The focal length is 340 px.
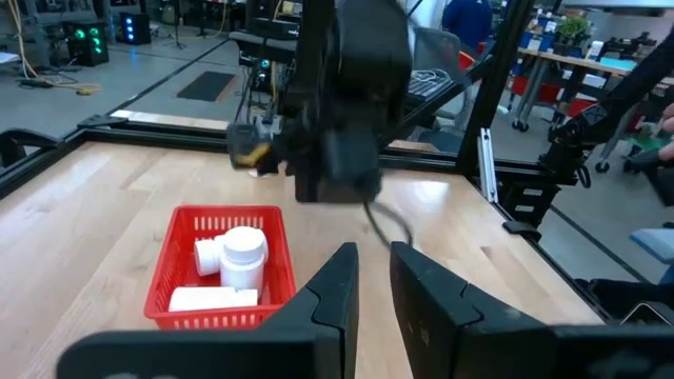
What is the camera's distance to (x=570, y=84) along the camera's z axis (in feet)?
12.30

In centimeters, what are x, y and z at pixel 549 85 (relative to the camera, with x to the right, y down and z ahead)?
(243.0, -124.6, 392.2)

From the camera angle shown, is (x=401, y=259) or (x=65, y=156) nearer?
(x=401, y=259)

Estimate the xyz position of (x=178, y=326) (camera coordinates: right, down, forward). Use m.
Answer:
(-0.123, 0.102, 0.258)

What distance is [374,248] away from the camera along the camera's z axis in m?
0.45

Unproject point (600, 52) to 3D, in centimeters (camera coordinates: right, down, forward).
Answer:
(277.2, -149.8, 358.1)

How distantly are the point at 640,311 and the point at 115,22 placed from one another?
230.83 inches

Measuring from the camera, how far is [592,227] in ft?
7.52

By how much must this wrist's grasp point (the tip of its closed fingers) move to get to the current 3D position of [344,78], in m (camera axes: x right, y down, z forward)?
(-0.006, -0.115, 0.175)

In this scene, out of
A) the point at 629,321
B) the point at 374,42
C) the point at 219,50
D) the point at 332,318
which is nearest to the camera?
the point at 332,318

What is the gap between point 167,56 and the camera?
4.68 meters

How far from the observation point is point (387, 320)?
13.73 inches

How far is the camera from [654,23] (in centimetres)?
372.7

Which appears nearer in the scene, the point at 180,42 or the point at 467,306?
the point at 467,306

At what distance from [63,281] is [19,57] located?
4.28 m

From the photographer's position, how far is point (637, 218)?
8.334ft

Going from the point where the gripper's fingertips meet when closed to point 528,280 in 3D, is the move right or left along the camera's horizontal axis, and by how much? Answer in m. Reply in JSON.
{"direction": "right", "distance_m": 0.236}

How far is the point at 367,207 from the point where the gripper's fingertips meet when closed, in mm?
429

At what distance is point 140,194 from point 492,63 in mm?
622

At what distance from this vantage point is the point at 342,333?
59 millimetres

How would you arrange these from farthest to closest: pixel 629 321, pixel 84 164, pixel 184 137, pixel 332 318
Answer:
pixel 184 137 → pixel 84 164 → pixel 629 321 → pixel 332 318

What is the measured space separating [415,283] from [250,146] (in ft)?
1.13

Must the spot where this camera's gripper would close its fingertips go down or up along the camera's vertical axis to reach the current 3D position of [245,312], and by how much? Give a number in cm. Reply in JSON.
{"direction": "down", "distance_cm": 7.2}

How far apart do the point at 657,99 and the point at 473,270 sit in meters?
4.23

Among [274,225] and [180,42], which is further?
[180,42]

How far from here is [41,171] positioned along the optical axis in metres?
0.49

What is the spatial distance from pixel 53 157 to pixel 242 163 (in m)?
0.36
